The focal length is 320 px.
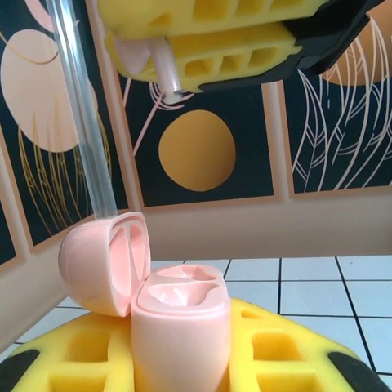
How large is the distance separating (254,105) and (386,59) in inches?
9.46

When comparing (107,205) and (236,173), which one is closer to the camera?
(236,173)

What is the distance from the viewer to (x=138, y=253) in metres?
0.086

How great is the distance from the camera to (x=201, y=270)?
0.283 feet

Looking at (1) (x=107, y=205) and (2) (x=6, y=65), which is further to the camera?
(1) (x=107, y=205)

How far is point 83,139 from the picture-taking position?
2.478 feet

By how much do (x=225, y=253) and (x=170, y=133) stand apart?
0.995ft

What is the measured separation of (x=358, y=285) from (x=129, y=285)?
53.1cm

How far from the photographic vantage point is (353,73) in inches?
23.92

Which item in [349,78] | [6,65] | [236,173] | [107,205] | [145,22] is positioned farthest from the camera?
[107,205]

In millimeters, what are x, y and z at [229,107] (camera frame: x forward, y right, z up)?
(681, 70, 185)

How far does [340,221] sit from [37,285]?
2.013 feet

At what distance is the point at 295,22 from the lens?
0.114 meters

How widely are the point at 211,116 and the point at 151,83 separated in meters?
0.154

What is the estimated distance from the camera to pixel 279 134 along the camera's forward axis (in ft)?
2.195

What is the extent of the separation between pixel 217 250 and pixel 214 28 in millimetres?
689

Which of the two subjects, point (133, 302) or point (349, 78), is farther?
point (349, 78)

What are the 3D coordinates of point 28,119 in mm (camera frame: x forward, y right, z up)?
(606, -325, 148)

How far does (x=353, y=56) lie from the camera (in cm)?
60.2

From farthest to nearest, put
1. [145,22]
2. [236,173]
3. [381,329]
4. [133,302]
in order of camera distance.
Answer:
[236,173], [381,329], [145,22], [133,302]

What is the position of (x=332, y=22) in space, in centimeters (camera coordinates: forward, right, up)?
(11.7, 4.8, 6.2)

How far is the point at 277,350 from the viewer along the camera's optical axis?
0.072 metres

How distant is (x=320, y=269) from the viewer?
1.916 ft
